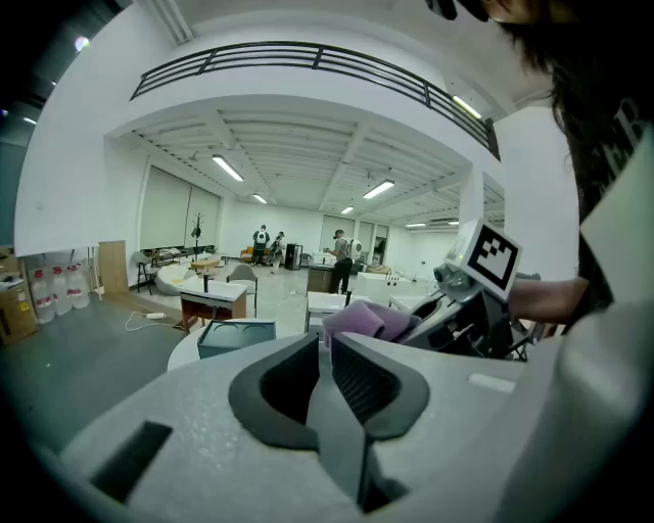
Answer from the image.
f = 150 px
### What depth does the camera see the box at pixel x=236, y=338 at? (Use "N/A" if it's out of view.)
Approx. 0.42 m

